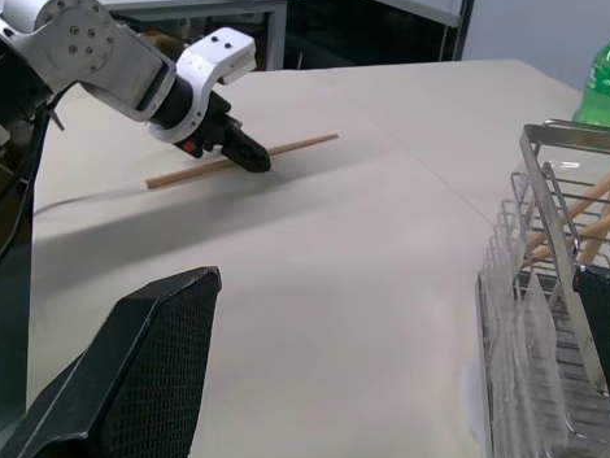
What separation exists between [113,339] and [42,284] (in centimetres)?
35.1

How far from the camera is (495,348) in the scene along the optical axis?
303 mm

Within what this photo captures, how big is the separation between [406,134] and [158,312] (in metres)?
0.591

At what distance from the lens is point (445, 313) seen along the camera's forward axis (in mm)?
375

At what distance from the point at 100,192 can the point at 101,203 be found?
0.019 meters

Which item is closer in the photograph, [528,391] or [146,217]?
[528,391]

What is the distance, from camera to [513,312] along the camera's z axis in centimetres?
27.7

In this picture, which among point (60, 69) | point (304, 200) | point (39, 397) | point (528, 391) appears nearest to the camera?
point (39, 397)

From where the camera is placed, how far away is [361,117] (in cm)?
66.3

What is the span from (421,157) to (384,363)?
315mm

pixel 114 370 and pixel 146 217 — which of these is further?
pixel 146 217

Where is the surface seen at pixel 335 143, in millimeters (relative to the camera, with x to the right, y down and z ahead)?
(36, -99, 598)

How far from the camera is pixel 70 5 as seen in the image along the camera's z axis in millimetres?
335

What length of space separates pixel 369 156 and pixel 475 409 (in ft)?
1.107

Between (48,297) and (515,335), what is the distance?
31.1cm

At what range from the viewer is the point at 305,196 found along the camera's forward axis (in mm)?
500

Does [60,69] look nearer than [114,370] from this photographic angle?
No

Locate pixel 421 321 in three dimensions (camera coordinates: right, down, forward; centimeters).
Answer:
(8.5, 6.7, 36.7)

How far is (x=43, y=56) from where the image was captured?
0.334 meters

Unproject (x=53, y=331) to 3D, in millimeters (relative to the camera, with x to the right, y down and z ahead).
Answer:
(-166, 68, 340)

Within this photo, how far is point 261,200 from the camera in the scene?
1.607 feet

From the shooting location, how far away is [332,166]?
555 mm

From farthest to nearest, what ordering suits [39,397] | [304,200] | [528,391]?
[304,200] > [528,391] > [39,397]
